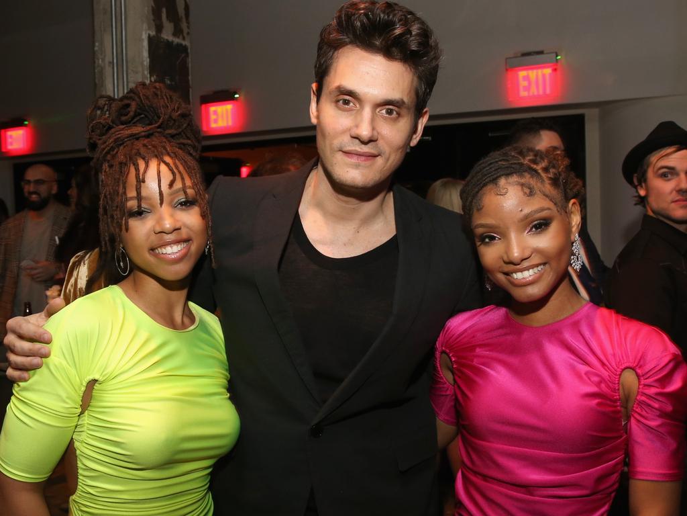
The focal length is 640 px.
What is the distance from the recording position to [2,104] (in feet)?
26.4

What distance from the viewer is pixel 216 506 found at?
1.81m

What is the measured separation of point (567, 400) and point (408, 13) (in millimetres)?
1128

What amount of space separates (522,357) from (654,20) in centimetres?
408

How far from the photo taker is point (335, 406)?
1.67 m

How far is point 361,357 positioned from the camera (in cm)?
175

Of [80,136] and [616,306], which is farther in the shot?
[80,136]

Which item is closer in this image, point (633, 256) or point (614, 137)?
point (633, 256)

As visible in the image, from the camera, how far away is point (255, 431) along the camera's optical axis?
174cm

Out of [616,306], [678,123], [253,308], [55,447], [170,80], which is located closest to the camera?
[55,447]

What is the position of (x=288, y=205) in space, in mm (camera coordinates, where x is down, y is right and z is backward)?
(-152, -158, -1853)

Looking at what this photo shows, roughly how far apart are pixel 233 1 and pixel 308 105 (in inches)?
56.0

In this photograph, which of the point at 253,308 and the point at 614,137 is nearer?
the point at 253,308

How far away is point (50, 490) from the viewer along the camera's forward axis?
11.9 feet

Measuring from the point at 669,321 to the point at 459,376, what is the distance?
3.79 feet

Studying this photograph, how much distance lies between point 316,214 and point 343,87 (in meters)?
0.38

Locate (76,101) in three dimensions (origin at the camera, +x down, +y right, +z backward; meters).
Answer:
(-1.78, -3.05, -7.34)

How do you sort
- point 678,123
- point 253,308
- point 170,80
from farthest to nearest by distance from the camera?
point 678,123
point 170,80
point 253,308

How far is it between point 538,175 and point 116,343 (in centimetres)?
114

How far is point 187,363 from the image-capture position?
1647 millimetres

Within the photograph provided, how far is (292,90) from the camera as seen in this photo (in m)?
6.09

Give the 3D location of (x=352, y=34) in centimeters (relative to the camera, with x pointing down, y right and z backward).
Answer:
(-62, 3, -179)

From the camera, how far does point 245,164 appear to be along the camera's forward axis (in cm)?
696
